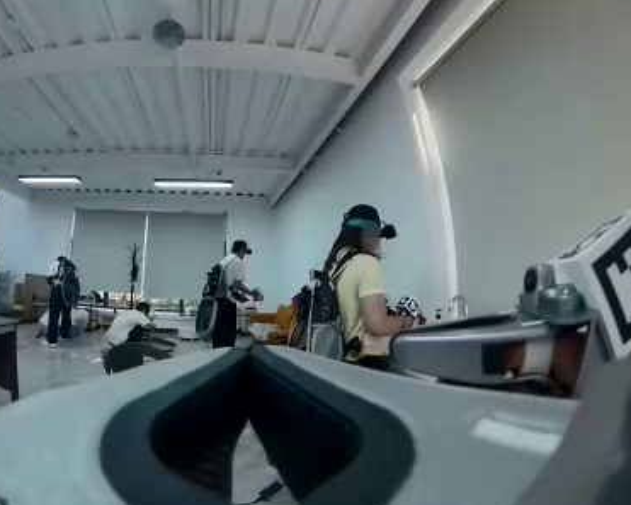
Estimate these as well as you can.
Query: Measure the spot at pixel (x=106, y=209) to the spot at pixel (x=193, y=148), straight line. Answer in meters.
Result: 2.46 m
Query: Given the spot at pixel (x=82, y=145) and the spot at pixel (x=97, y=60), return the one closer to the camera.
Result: The spot at pixel (x=97, y=60)
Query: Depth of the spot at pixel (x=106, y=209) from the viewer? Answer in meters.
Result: 3.69 m
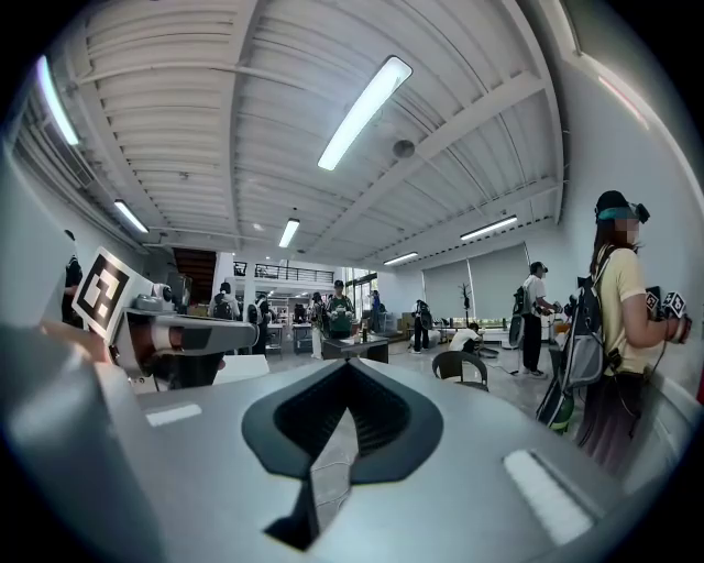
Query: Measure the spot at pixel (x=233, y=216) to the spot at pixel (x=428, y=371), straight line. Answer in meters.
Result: 4.66 m
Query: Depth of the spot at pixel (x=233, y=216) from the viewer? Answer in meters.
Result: 2.68 m
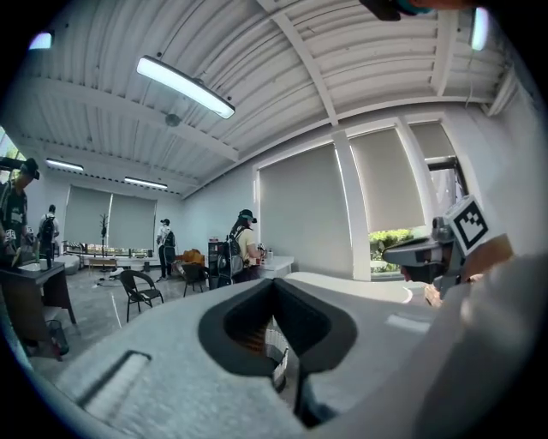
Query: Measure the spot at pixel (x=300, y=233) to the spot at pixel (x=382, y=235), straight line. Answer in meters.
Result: 1.23 m
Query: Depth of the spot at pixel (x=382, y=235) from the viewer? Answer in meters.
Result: 1.53 m
